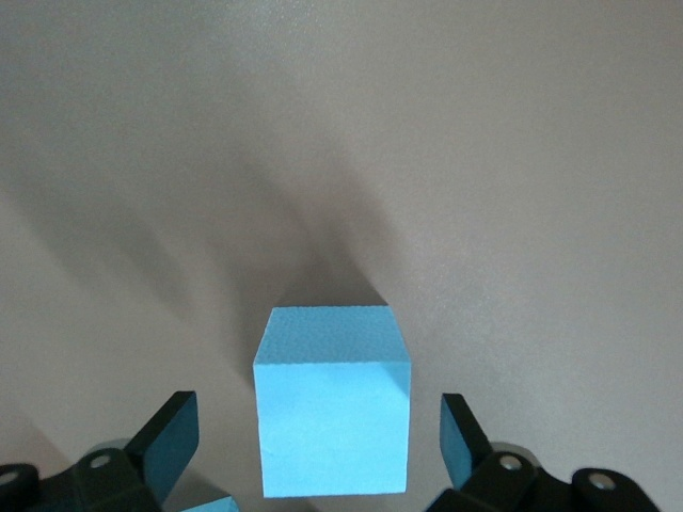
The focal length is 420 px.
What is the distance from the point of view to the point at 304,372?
0.155 metres

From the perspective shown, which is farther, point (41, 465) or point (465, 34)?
point (41, 465)

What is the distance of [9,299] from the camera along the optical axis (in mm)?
205

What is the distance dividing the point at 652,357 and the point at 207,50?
0.275m

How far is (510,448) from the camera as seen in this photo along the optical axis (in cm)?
11.1

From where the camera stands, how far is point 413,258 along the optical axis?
0.677 ft

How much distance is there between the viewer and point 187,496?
0.238 m

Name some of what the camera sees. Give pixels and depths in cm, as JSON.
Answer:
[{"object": "loose blue cube", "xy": [333, 400], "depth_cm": 15.8}]

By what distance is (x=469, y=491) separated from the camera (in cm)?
9.0

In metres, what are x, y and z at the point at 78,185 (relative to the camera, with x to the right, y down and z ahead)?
(-0.125, -0.035, 0.192)

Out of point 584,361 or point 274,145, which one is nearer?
point 274,145

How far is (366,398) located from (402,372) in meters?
0.017

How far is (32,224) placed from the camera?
196 millimetres

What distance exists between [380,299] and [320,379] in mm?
67

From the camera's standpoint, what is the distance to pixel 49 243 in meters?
0.198

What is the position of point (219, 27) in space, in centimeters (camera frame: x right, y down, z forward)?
(-5.4, -10.1, 17.7)

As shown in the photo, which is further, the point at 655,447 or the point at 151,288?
the point at 655,447

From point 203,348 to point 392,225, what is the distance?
11.6cm
